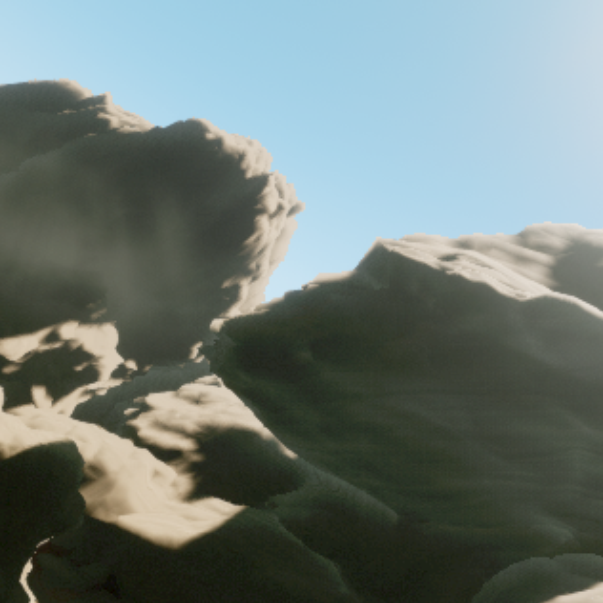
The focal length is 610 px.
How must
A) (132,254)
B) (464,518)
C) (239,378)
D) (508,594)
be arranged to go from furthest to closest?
(132,254) > (464,518) > (239,378) > (508,594)

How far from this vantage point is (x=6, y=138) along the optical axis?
55.6 m

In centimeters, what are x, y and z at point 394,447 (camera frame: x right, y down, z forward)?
(326, 498, 2233)

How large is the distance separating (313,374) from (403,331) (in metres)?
3.41

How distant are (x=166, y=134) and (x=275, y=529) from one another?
31.2 meters

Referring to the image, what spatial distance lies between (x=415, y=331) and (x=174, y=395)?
33.9 m

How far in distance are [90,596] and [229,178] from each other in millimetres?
32622

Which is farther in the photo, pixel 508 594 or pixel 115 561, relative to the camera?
pixel 115 561

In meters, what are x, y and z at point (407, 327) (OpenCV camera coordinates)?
(3.14, 0.67, 18.34)

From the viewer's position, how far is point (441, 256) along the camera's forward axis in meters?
20.2

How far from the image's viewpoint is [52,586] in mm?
32423

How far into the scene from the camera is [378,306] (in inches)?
727

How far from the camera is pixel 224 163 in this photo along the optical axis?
50.6 meters

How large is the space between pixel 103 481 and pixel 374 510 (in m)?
17.6

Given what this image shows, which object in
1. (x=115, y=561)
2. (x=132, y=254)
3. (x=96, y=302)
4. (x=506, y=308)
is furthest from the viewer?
(x=132, y=254)

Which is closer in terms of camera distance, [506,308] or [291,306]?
[506,308]

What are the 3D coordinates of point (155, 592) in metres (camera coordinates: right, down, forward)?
(-7.11, 13.92, 31.97)

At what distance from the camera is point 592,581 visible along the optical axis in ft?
37.4

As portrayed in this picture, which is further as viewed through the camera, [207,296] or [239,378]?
[207,296]

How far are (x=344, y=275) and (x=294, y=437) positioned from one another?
6.34m

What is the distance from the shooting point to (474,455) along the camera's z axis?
2186 cm

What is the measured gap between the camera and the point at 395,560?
26428 millimetres

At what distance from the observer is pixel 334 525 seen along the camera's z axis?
27902 millimetres
